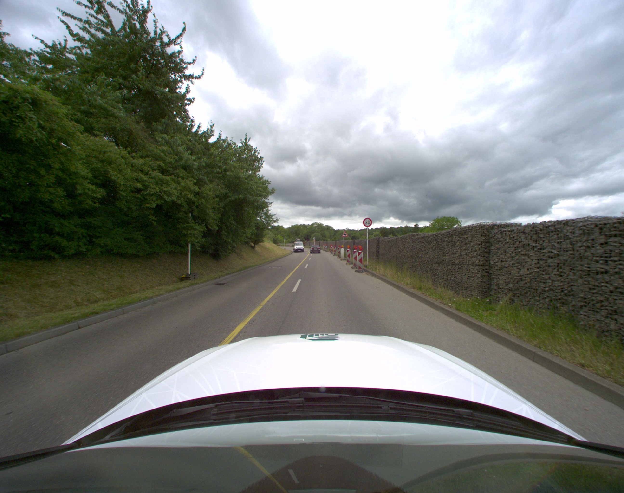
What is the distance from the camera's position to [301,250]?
48117mm

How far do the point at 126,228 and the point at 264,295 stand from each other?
6.65 metres

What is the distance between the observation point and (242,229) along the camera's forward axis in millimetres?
18069

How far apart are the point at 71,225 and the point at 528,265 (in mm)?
10935

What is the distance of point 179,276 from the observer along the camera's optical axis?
10488 millimetres

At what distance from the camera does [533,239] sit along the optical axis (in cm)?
453

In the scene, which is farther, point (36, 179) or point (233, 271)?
point (233, 271)

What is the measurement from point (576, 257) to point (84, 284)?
35.9ft

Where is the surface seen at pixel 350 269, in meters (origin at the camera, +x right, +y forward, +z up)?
(2.22, 14.99, -1.54)

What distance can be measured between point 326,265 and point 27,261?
1491 cm

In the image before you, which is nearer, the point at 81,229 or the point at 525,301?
the point at 525,301

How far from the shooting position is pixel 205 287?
928 cm

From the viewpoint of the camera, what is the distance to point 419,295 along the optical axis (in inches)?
261

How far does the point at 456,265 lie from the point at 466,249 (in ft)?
2.06

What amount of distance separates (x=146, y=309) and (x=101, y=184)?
383 centimetres

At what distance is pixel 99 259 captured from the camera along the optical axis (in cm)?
788

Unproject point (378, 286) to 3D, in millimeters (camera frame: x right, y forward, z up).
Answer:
(2371, 8856, -1539)

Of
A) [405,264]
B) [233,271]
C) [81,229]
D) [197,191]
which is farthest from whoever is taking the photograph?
[233,271]

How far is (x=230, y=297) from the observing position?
23.9 feet

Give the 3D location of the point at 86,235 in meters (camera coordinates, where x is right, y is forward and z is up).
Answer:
(-7.11, 7.23, 0.31)

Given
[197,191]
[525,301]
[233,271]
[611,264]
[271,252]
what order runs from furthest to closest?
1. [271,252]
2. [233,271]
3. [197,191]
4. [525,301]
5. [611,264]

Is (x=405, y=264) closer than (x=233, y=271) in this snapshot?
Yes

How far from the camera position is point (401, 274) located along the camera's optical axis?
10086mm
